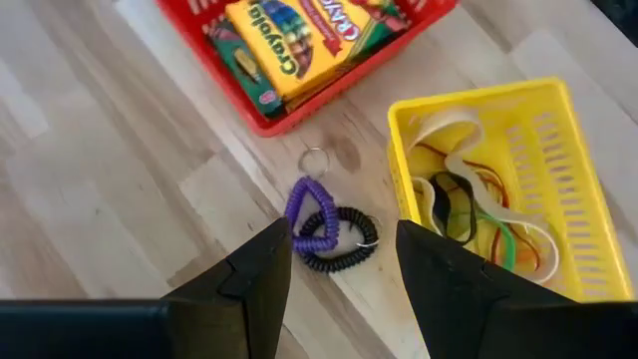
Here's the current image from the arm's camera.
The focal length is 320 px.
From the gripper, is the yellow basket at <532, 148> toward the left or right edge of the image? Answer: right
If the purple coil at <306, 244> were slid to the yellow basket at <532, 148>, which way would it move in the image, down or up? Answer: up
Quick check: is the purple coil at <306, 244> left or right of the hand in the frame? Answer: left
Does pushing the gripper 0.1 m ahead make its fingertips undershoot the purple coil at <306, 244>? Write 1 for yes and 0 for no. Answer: 0
